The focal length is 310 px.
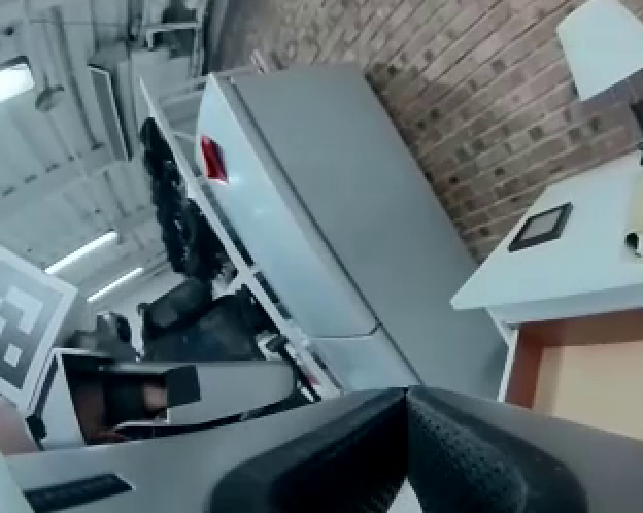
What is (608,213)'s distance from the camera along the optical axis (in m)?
0.380

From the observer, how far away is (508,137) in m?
0.799

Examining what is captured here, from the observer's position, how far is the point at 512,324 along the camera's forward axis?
518 mm

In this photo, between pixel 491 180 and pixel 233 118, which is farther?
pixel 491 180

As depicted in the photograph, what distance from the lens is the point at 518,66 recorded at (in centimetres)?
66.6

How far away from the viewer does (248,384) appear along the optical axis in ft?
0.621

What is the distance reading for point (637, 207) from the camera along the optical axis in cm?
26.1

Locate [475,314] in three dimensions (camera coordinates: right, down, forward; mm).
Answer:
(543, 221, 1025)

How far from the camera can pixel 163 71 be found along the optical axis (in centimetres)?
192.8

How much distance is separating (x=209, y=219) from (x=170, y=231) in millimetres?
1227

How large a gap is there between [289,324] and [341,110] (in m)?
0.841

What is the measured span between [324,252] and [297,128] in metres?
0.373

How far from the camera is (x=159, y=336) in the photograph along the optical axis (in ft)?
4.728

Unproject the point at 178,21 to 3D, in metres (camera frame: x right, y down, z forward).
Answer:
(-0.938, -1.343, 1.591)

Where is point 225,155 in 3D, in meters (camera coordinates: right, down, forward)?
(-0.304, -0.304, 0.959)

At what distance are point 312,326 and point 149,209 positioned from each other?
4061 millimetres

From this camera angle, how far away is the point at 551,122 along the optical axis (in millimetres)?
669

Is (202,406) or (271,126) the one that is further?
(271,126)

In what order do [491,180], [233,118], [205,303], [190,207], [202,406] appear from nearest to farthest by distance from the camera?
[202,406] → [233,118] → [491,180] → [190,207] → [205,303]

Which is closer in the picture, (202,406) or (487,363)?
(202,406)

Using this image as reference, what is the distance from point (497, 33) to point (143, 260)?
19.487 feet

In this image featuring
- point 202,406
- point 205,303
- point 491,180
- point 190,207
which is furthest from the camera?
point 205,303

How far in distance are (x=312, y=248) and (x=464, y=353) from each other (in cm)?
63.0
